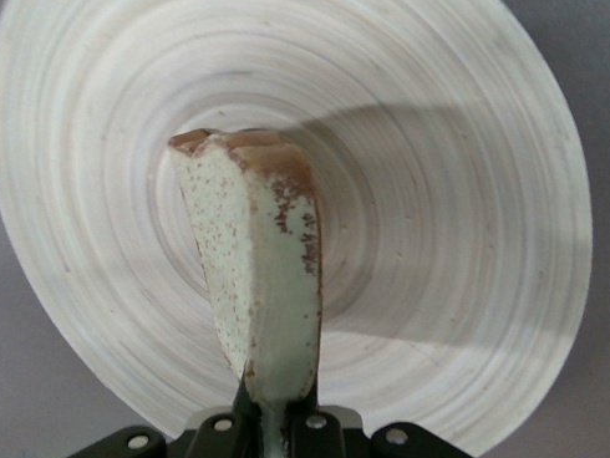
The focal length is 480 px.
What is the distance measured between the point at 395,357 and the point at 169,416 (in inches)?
6.12

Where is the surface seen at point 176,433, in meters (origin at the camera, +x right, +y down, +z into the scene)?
(-0.081, 0.129, 0.309)

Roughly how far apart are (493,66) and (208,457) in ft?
0.487

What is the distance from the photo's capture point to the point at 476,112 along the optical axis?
177mm

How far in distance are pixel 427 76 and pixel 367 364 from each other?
0.148 meters

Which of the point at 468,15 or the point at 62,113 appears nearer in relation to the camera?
the point at 468,15

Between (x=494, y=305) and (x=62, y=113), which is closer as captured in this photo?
(x=494, y=305)

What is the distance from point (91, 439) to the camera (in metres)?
0.425

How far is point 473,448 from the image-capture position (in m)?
0.223

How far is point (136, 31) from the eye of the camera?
22.0 cm

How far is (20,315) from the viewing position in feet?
1.287

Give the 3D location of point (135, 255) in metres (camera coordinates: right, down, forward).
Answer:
(-0.102, 0.016, 0.290)

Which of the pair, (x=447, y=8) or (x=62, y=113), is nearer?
(x=447, y=8)

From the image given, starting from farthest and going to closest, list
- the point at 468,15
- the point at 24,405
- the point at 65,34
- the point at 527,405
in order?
the point at 24,405, the point at 65,34, the point at 527,405, the point at 468,15

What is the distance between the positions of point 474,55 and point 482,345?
12.3cm

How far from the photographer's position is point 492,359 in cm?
21.1

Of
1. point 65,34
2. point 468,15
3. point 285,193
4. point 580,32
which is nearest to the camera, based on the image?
point 285,193

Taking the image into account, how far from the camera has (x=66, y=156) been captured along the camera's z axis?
26.7cm

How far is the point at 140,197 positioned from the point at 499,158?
0.192 meters

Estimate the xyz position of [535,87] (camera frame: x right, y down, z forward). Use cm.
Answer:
(7.8, -4.8, 15.8)

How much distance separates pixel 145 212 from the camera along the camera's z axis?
0.278 meters

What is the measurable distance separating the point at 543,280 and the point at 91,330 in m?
0.262

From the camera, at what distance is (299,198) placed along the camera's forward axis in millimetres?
118
